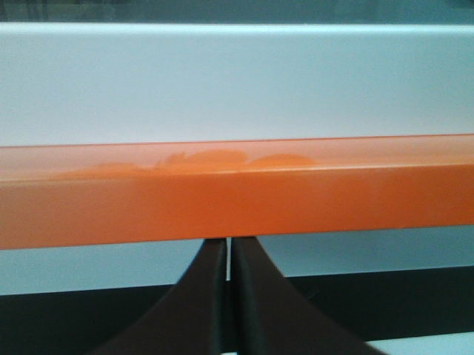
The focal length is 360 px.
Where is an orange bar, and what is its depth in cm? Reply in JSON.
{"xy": [68, 195], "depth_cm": 10.2}
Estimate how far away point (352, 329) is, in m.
0.221
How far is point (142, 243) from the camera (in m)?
0.186
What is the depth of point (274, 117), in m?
0.129
